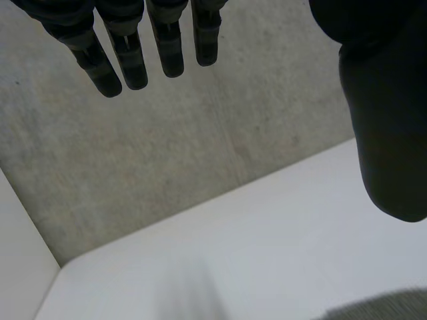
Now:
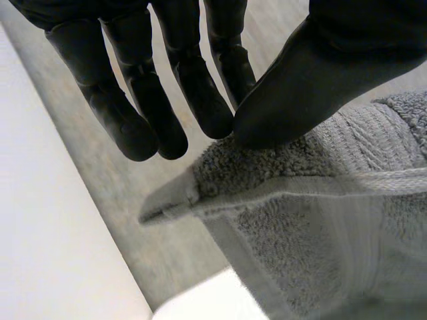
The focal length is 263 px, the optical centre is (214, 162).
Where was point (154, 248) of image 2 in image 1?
[65, 208]
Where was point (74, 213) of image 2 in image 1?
out of view
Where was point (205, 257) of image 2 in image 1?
[118, 219]
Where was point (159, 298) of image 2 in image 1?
[68, 254]
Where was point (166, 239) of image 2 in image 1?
[78, 200]
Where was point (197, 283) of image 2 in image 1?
[108, 241]
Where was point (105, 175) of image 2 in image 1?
[10, 130]
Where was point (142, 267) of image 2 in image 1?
[51, 226]
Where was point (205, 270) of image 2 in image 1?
[116, 230]
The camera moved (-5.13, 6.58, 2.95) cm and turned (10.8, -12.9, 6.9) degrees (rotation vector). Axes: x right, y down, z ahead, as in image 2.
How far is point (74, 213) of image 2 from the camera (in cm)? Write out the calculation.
In image 1: out of view, so can't triangulate
Depth by eye ≈ 58.0 cm
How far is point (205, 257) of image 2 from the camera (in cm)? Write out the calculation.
In image 1: (118, 219)
Lens distortion: small
Without the rotation = (118, 219) rotated by (-10.8, 12.9, -6.9) degrees = (188, 277)
Parallax in y = 277 − 257 = 20 px
Pixels from centre = 277 − 162 = 115 px
Depth = (focal length × move down − pixels from centre × move ahead) / parallax = (263 × 6.58 − 115 × 2.95) / 20 = (1730.54 − 339.25) / 20 = 1391.29 / 20 = 69.6 cm
